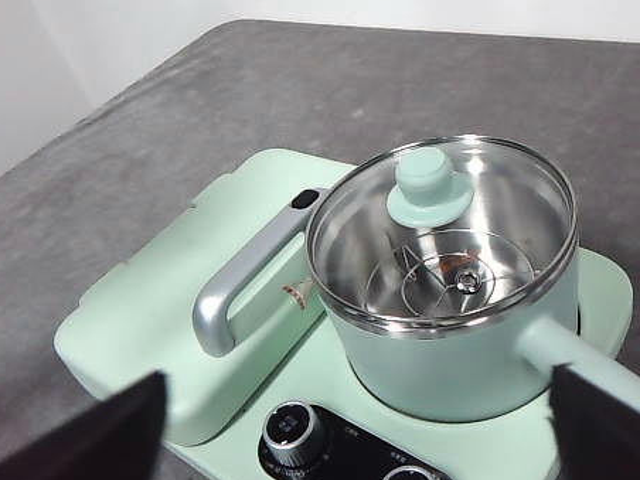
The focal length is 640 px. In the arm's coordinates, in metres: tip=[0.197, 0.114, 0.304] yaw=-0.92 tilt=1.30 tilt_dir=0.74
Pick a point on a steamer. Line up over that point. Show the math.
Steamer: pixel (459, 351)
Where the gripper would land: below the picture
Error right in the picture ≈ 0.009 m
Error up in the picture ≈ 0.142 m
Picture right, in the arm's axes = (cos(yaw), sin(yaw)) = (cos(-0.92), sin(-0.92)) = (0.606, -0.796)
Picture up, in the arm's axes = (-sin(yaw), cos(yaw)) = (0.796, 0.606)
Move = error right * picture right + error up * picture up = 0.009 * (0.606, -0.796) + 0.142 * (0.796, 0.606) = (0.118, 0.079) m
New position = tip + move = (0.197, 0.114) + (0.118, 0.079) = (0.315, 0.193) m
Length of the move = sqrt(0.118^2 + 0.079^2) = 0.142 m
Lined up before the move (within 0.02 m)? 0.142 >= 0.02, so no
